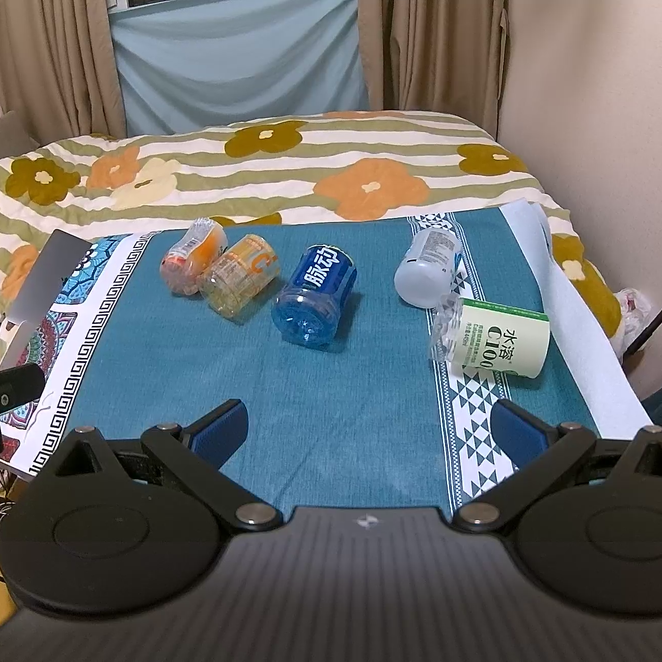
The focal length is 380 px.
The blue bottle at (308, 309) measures 6cm across.
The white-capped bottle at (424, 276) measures 5cm across.
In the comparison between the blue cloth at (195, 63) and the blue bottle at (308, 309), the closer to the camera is the blue bottle.
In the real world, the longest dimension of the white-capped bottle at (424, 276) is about 9cm.
